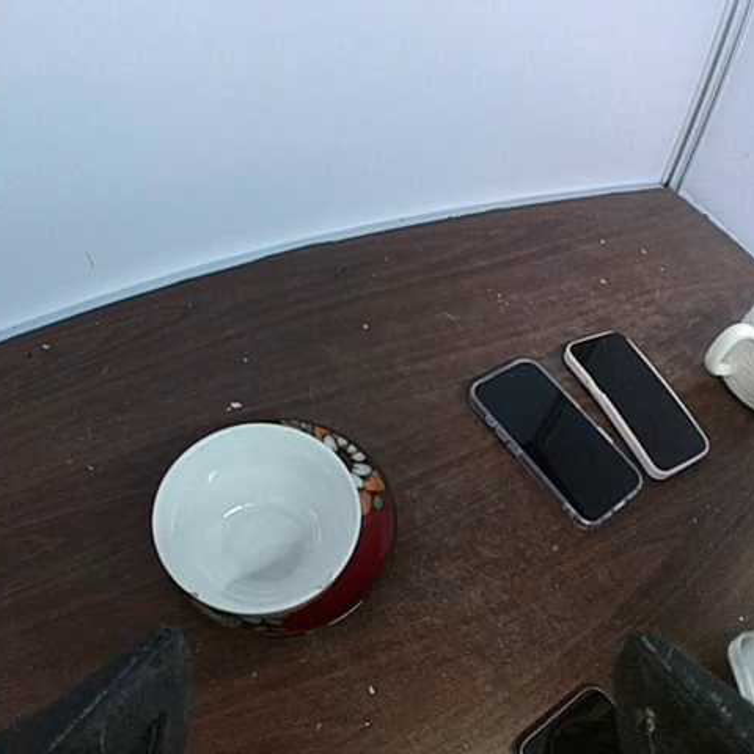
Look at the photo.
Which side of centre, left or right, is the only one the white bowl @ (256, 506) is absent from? Right
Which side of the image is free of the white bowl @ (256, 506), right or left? Right
